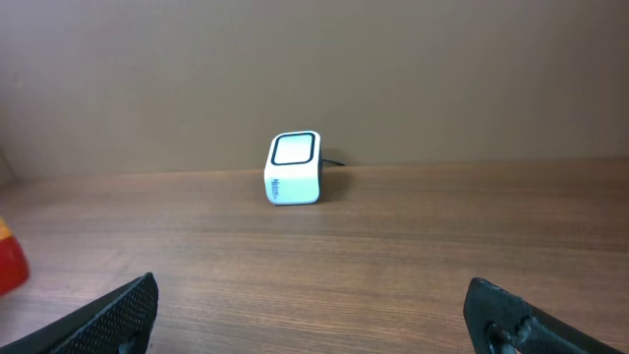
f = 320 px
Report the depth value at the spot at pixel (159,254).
That's 45.1 centimetres.
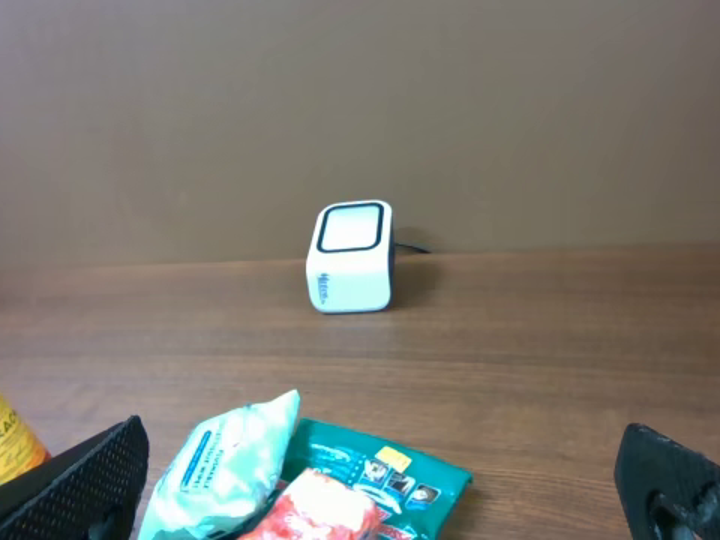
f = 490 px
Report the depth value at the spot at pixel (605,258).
That's 55.0 centimetres.
